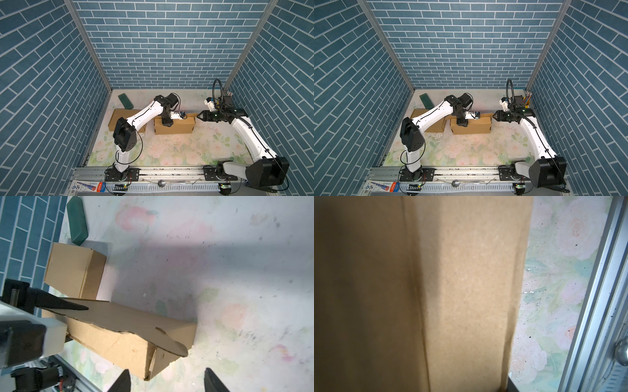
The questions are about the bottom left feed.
The camera sees the surface at <294, 265> at a depth of 207 mm.
Measured in 3D, the distance from the surface at <200, 337> to the surface at <145, 254> is 258 mm.
The 3D distance between the surface at <156, 291> and the surface at <294, 265> comes to 276 mm.
Weighing the surface at <297, 252> against the surface at <262, 210> for camera distance, the nearer is the surface at <297, 252>.
Comparing the surface at <266, 256> and the surface at <156, 291>, the more distant object is the surface at <156, 291>.
The photo places the surface at <200, 337> at a depth of 264 mm.
